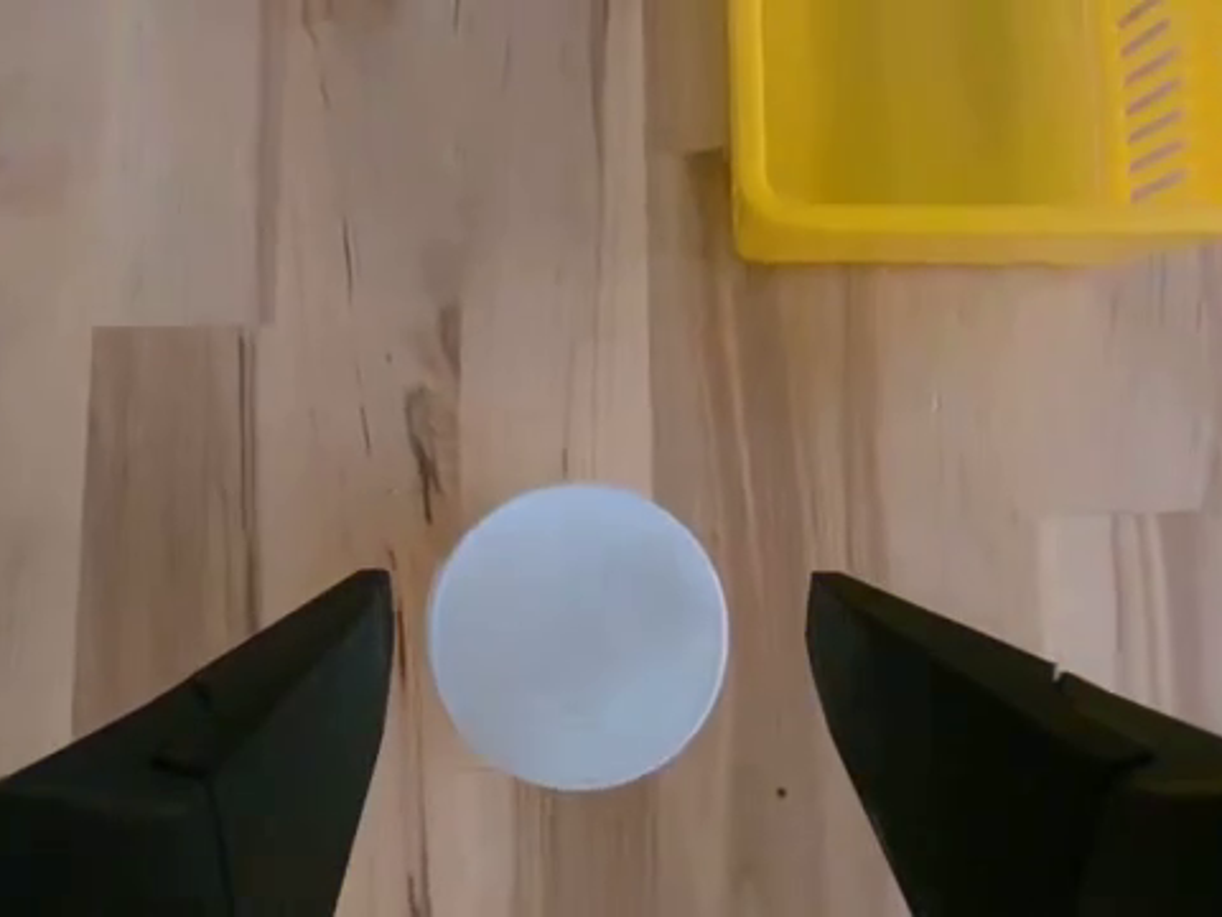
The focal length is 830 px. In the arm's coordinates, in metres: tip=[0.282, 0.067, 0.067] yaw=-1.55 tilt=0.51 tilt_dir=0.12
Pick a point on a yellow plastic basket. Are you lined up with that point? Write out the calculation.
Yellow plastic basket: pixel (927, 227)
Going straight down, the gripper lands at: (611, 599)
Offset right in the image ≈ 0.054 m
Offset up in the image ≈ 0.063 m
Image right, in the arm's axes = (cos(yaw), sin(yaw)) = (cos(-1.55), sin(-1.55)) = (0.021, -1.000)
Image up, in the arm's axes = (-sin(yaw), cos(yaw)) = (1.000, 0.021)
Move = offset right × image right + offset up × image up = 0.054 × (0.021, -1.000) + 0.063 × (1.000, 0.021) = (0.064, -0.053) m
Target = tip + move = (0.282, 0.067) + (0.064, -0.053) = (0.346, 0.014) m
Distance to move = √(0.064² + (-0.053)²) = 0.083 m
Lined up (within 0.02 m)? 0.083 ≥ 0.02, so no
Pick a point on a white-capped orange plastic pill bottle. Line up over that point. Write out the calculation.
White-capped orange plastic pill bottle: pixel (581, 635)
Going straight down, the gripper lands at: (611, 599)
Offset right in the image ≈ -0.004 m
Offset up in the image ≈ -0.005 m
Image right, in the arm's axes = (cos(yaw), sin(yaw)) = (cos(-1.55), sin(-1.55)) = (0.021, -1.000)
Image up, in the arm's axes = (-sin(yaw), cos(yaw)) = (1.000, 0.021)
Move = offset right × image right + offset up × image up = -0.004 × (0.021, -1.000) + (-0.005) × (1.000, 0.021) = (-0.005, 0.004) m
Target = tip + move = (0.282, 0.067) + (-0.005, 0.004) = (0.277, 0.071) m
Distance to move = √((-0.005)² + 0.004²) = 0.006 m
Lined up before the move (within 0.02 m)? 0.006 < 0.02, so yes
